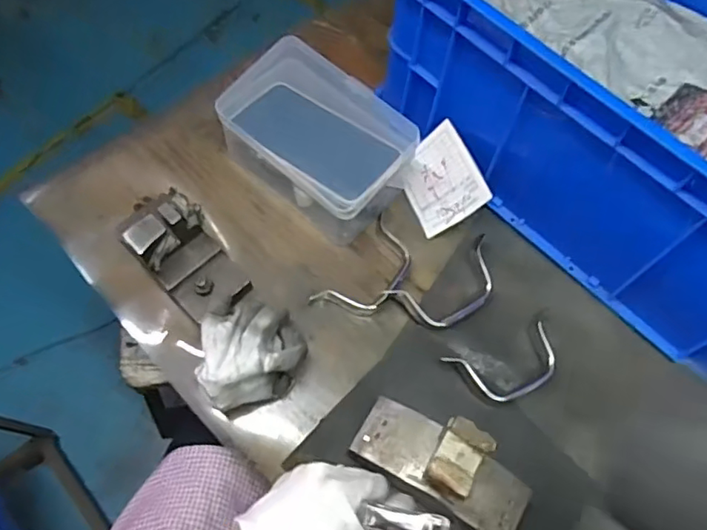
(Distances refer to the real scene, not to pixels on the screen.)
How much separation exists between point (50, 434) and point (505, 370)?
107.1 centimetres

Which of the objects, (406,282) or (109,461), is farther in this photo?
(109,461)

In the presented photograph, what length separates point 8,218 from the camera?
1.51 m

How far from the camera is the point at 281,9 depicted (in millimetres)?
2043

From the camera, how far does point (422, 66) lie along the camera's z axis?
56.3 centimetres

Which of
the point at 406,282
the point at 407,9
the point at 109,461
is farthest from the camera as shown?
the point at 109,461

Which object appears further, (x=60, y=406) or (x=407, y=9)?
(x=60, y=406)

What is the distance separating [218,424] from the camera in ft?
1.66

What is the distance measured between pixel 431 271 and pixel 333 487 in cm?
26.5

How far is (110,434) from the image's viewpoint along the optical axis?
1.26 metres

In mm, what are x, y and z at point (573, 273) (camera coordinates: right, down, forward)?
(221, 9, 591)

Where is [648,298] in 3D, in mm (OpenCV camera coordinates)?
(279, 32, 555)

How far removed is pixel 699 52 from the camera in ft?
2.23

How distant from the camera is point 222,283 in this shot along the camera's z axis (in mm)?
545

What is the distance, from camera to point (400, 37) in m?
0.56

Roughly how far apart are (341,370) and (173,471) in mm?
212

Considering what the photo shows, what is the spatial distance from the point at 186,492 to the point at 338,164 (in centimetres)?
35.4

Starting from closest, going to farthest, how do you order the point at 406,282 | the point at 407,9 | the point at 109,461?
1. the point at 407,9
2. the point at 406,282
3. the point at 109,461

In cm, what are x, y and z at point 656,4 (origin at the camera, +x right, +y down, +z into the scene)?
(35.6, -30.6, 69.1)

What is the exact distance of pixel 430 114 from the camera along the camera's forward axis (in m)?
0.60

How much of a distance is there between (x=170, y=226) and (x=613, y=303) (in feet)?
1.39

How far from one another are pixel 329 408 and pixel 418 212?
0.745 feet

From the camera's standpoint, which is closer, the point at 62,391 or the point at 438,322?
the point at 438,322
